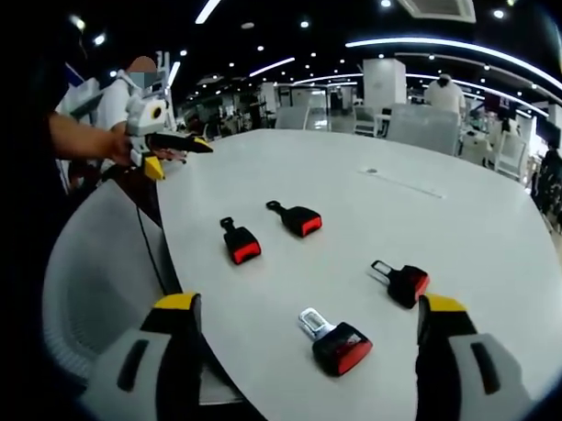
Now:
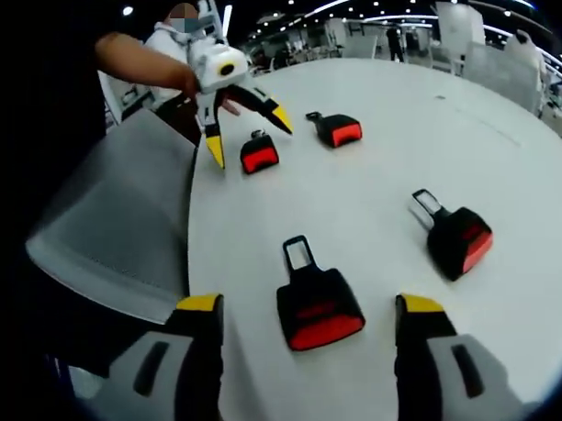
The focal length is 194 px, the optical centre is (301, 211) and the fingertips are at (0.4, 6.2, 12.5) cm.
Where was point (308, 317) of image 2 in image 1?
[342, 350]
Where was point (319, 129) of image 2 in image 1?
[285, 220]
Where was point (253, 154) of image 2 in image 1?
[241, 248]
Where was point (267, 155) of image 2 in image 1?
[251, 248]
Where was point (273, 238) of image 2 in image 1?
[282, 313]
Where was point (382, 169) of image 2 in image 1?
[342, 249]
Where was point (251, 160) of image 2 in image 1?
[239, 253]
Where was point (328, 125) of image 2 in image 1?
[296, 219]
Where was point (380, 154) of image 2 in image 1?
[337, 237]
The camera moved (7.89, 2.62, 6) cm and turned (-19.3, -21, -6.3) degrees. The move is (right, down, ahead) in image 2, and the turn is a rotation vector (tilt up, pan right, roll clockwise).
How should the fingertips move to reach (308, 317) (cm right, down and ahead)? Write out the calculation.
Same point in image 1: (342, 350)
Lens distortion: noticeable, but triangulation still works here
With the camera's turn undone = (342, 350) rotated by (19.3, 21, 6.3) degrees = (399, 286)
Parallax in x = 399 − 308 = 91 px
Pixels from centre = 399 − 301 = 98 px
Depth = (focal length × move right − pixels from centre × move ahead) / parallax = (194 × 7.89 − 98 × 6) / 91 = (1530.66 − 588) / 91 = 942.66 / 91 = 10.4 cm
Right of the camera ≈ 0.4 cm
Down from the camera ≈ 6.3 cm
Offset = (right, down, depth) − fingertips = (0.4, 6.3, 10.4) − (0.4, 6.2, 12.5) = (0.0, 0.1, -2.1) cm
Between the fingers? yes
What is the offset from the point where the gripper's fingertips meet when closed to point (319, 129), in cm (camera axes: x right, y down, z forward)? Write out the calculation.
Same point in image 1: (285, 220)
Lens distortion: small
With the camera's turn undone = (285, 220) rotated by (19.3, 21, 6.3) degrees = (362, 154)
Parallax in x = 362 − 319 = 43 px
Pixels from centre = 362 − 301 = 61 px
Depth = (focal length × move right − pixels from centre × move ahead) / parallax = (194 × 7.89 − 61 × 6) / 43 = (1530.66 − 366) / 43 = 1164.66 / 43 = 27.1 cm
Right of the camera ≈ 2.7 cm
Down from the camera ≈ -12.2 cm
Offset = (right, down, depth) − fingertips = (2.7, -12.2, 27.1) − (0.4, 6.2, 12.5) = (2.3, -18.4, 14.6) cm
Between the fingers? no
